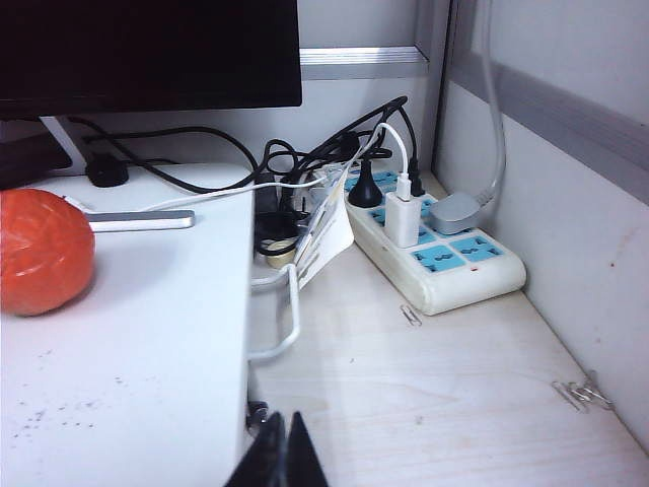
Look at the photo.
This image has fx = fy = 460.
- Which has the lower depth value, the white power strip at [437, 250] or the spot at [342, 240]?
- The spot at [342, 240]
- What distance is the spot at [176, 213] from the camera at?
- 40.0cm
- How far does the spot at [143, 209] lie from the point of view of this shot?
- 42.2cm
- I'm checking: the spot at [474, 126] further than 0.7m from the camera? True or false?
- False
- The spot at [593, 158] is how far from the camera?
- 31.0cm
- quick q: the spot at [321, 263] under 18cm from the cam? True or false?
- False
